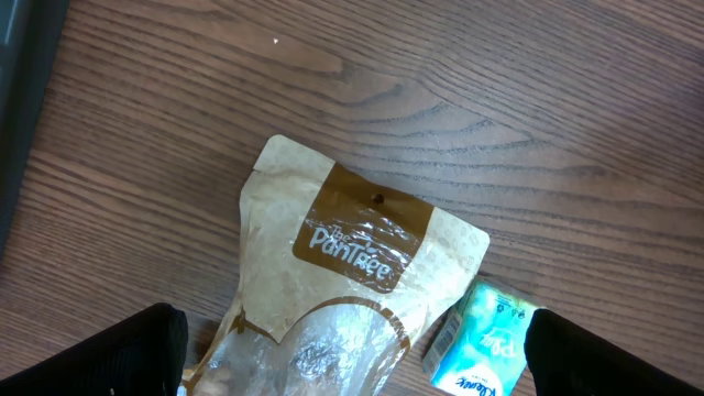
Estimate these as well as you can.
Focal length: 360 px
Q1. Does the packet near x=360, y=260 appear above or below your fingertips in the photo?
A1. Above.

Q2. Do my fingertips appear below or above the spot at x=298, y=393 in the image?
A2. Above.

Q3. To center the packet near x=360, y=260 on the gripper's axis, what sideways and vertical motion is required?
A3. 0.5 cm right, then 5.7 cm down.

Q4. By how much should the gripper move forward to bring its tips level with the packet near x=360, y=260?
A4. 10.9 cm.

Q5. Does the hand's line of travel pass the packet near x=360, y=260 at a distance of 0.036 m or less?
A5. No.

